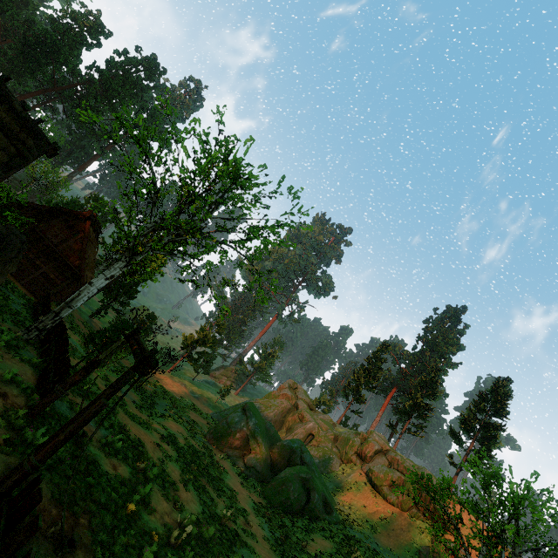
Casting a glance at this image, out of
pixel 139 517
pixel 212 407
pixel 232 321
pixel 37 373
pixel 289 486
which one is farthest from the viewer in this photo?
pixel 232 321

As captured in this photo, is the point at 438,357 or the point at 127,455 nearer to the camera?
the point at 127,455

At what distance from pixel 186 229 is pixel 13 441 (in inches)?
388

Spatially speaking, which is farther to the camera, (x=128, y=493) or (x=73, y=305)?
(x=73, y=305)

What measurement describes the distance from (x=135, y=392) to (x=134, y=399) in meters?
1.53

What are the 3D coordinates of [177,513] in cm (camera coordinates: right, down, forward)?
(-396, 914, 1089)

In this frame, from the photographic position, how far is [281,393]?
144 feet

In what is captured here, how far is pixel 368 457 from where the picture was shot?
104 feet

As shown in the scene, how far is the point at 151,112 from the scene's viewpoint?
64.6 metres

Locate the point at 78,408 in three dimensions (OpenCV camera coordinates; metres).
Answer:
(-7.80, 5.02, 10.83)

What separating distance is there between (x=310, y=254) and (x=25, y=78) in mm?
70390

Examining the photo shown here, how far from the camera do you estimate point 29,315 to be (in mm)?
18688

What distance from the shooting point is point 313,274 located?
7844cm

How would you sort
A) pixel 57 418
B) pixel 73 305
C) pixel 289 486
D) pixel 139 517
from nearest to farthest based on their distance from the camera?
pixel 139 517 → pixel 57 418 → pixel 73 305 → pixel 289 486

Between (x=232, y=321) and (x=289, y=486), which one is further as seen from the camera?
(x=232, y=321)

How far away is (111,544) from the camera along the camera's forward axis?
6.72 m

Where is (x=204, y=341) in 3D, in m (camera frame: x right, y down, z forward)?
(-11.73, 9.81, 43.91)

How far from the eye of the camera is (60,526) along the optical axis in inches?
229

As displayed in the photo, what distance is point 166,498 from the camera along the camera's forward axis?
11156mm

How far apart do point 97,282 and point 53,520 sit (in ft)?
35.4

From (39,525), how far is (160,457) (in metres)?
11.4

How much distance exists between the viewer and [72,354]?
65.4 ft

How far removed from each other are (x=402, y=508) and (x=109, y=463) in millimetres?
27870
